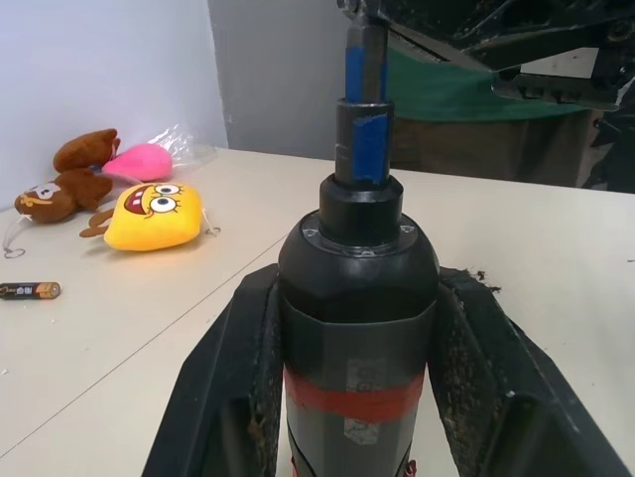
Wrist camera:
Between the spot at pixel x=236, y=328 and the spot at pixel x=604, y=381, the one more in the foreground is the spot at pixel x=236, y=328.
The range from the camera to the electric screwdriver @ x=357, y=329 is 71 mm.
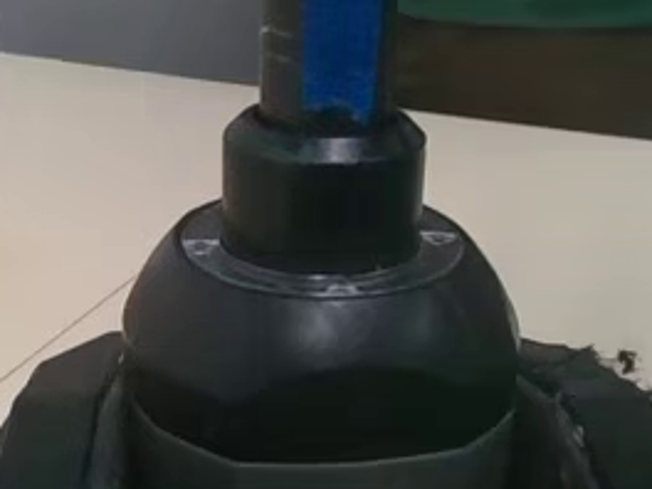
Between the spot at pixel x=569, y=13 and the spot at pixel x=448, y=391, the one more in the foreground is the spot at pixel x=448, y=391.
The range from the camera to the spot at pixel x=85, y=374 is 81 mm.
